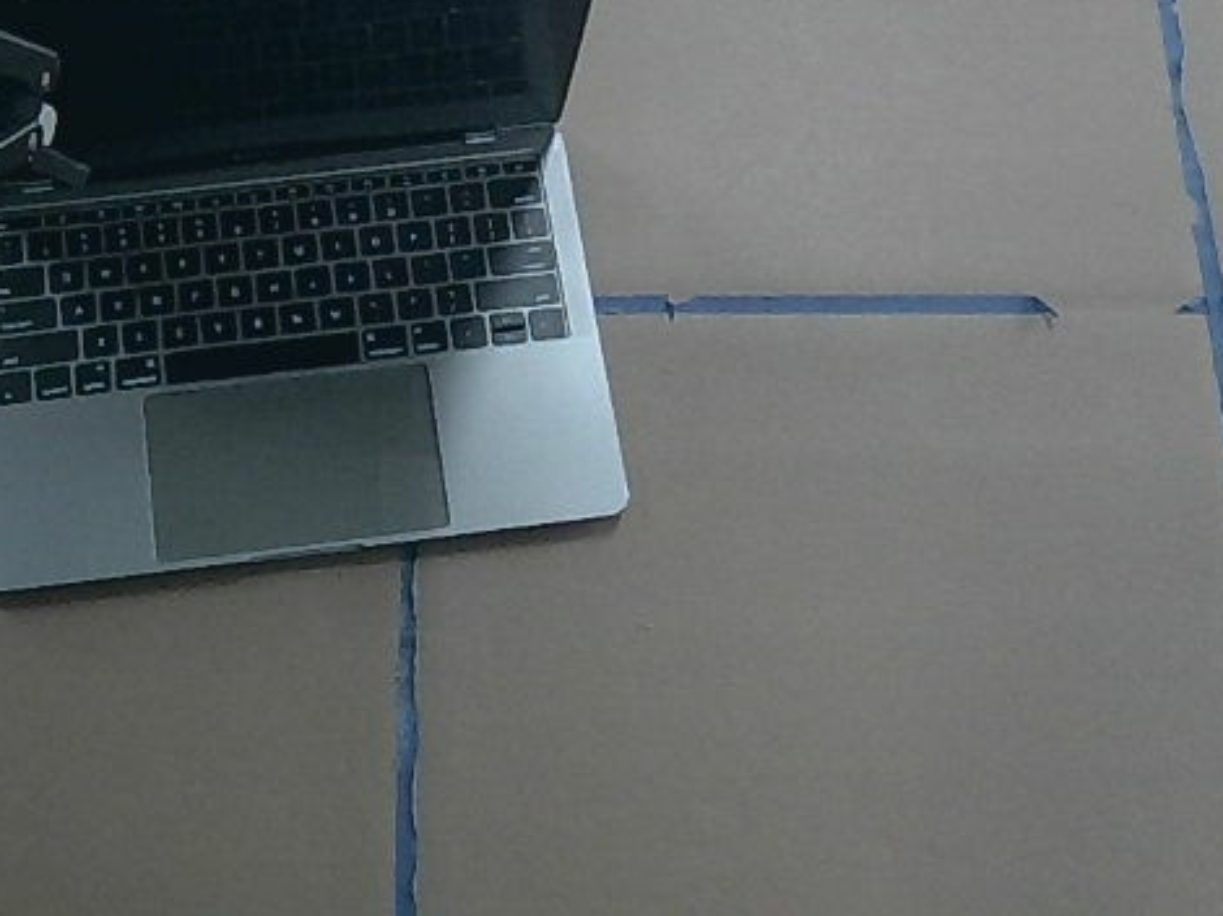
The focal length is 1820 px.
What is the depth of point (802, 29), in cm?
96.0
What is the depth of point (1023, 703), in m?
0.827
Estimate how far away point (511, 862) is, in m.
0.801
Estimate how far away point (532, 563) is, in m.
0.853
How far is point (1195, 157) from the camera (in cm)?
93.1
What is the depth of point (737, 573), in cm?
85.3
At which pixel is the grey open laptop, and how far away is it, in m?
(253, 258), 0.895 m
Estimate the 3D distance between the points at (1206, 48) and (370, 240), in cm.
45.3
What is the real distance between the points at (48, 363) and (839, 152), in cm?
41.2
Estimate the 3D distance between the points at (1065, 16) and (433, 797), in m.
0.538
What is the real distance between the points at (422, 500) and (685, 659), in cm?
14.3
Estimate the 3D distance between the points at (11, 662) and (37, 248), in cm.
20.8
